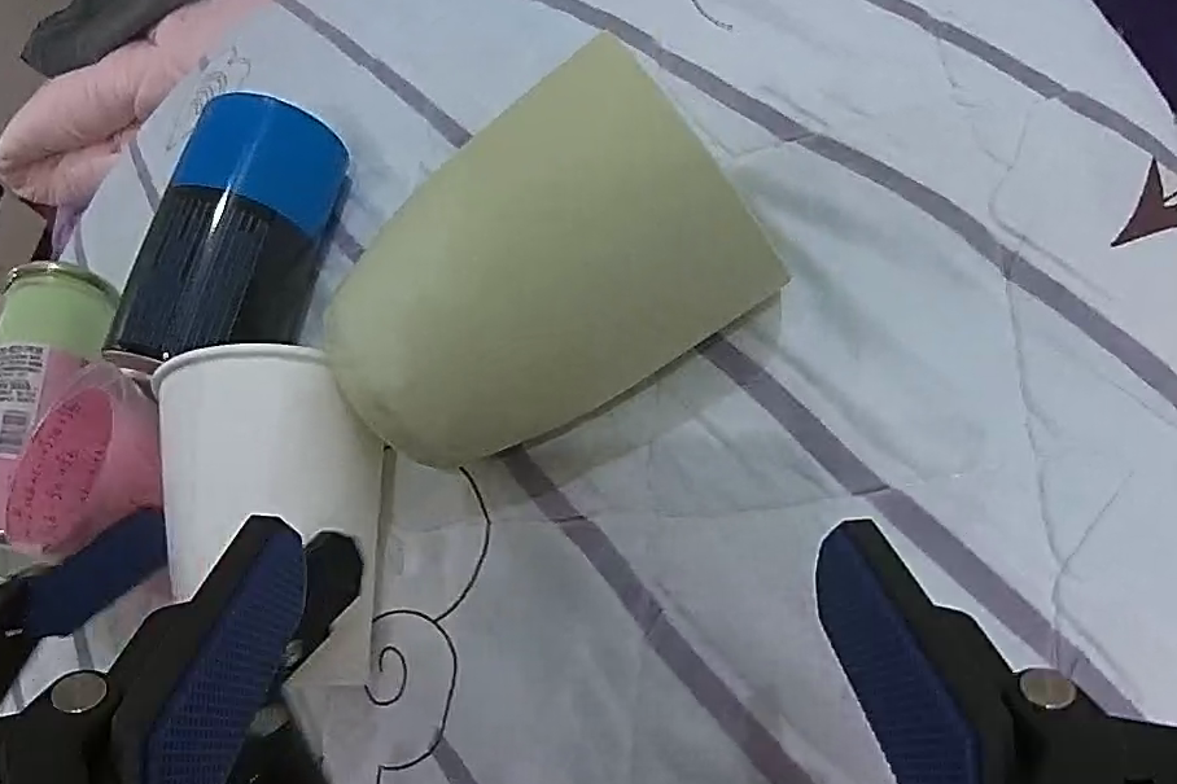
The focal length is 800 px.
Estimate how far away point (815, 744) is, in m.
0.15
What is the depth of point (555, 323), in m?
0.17
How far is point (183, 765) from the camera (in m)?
0.07
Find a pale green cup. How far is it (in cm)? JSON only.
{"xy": [560, 266], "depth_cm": 16.9}
